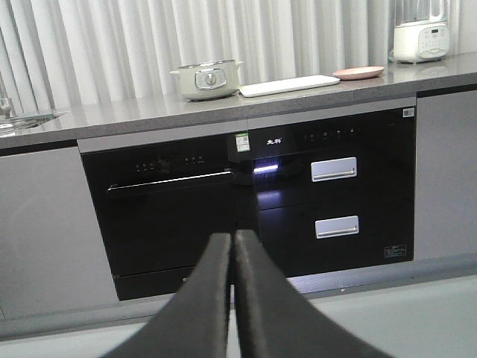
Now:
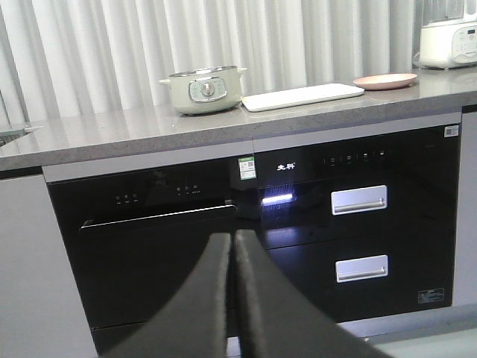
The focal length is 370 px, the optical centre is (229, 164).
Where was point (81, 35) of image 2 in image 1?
[101, 33]
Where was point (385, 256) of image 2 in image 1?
[356, 217]
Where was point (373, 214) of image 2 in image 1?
[345, 181]
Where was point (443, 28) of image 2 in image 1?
[412, 28]
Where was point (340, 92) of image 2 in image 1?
[320, 82]
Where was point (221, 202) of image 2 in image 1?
[221, 170]
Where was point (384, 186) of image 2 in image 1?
[354, 158]
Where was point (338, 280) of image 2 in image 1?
[317, 237]
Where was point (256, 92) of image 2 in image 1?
[251, 82]
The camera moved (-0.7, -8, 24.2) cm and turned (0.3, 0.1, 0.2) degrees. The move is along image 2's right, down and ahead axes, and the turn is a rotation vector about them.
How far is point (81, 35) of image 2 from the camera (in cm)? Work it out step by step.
Match in image 1: (101, 33)
Lens distortion: small
Corrected for the turn = (101, 33) rotated by (-0.3, -0.1, -0.2) degrees = (100, 36)
Parallax in x = 100 - 81 = 19 px
Pixels from centre = 100 - 229 = -129 px
Depth = (focal length * move right - pixels from centre * move ahead) / parallax = (370 * (-0.7) - (-129) * 24.2) / 19 = (-259 - (-3121.8)) / 19 = 2862.8 / 19 = 150.7 cm
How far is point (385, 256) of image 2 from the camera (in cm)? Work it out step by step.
Match in image 1: (356, 217)
Lens distortion: small
Corrected for the turn = (356, 217) rotated by (-0.3, -0.1, -0.2) degrees = (356, 219)
Parallax in y = 219 - 256 = -37 px
Pixels from centre = 219 - 164 = 55 px
Depth = (focal length * move down - pixels from centre * move ahead) / parallax = (370 * (-8) - 55 * 24.2) / (-37) = (-2960 - 1331) / (-37) = -4291 / (-37) = 116.0 cm
